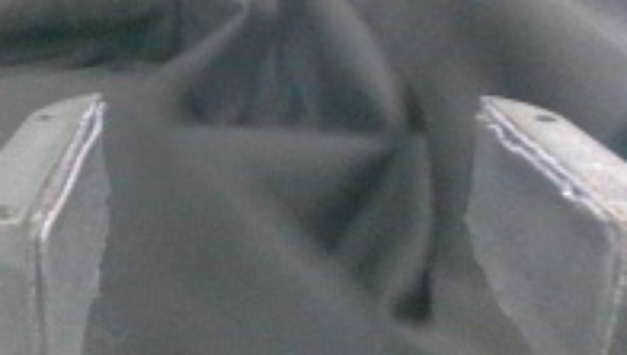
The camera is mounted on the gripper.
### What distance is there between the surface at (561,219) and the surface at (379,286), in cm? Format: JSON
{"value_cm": 7.6}

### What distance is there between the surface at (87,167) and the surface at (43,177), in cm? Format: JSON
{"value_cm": 1.0}

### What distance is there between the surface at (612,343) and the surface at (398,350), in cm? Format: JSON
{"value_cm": 7.5}

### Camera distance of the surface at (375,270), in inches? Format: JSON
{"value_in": 6.3}

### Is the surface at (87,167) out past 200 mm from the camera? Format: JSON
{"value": false}

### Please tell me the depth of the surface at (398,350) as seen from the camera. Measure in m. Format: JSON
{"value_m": 0.151}

